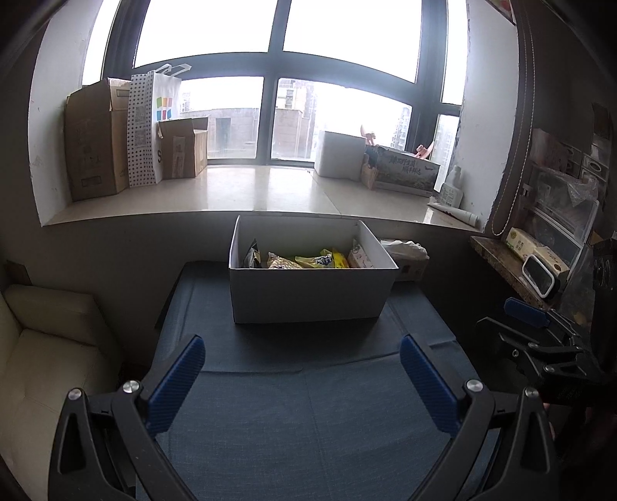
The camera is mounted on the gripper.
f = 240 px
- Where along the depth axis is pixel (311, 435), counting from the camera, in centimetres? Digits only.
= 26
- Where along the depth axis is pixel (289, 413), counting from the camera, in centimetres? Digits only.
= 28
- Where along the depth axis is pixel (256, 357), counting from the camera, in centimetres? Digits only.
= 35
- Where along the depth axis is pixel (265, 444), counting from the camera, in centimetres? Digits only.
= 24
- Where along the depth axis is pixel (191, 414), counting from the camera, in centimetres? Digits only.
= 25
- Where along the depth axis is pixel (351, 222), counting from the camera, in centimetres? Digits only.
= 56
